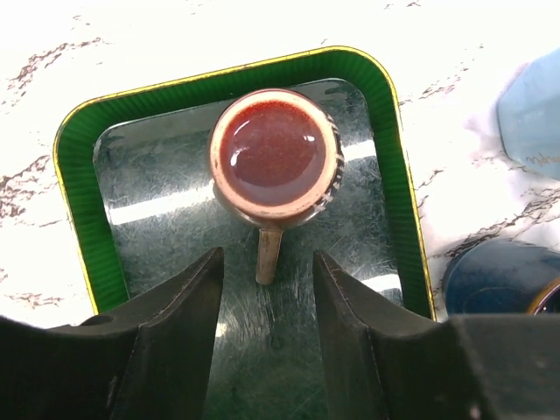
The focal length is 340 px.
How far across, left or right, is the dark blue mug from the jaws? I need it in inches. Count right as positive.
4.1
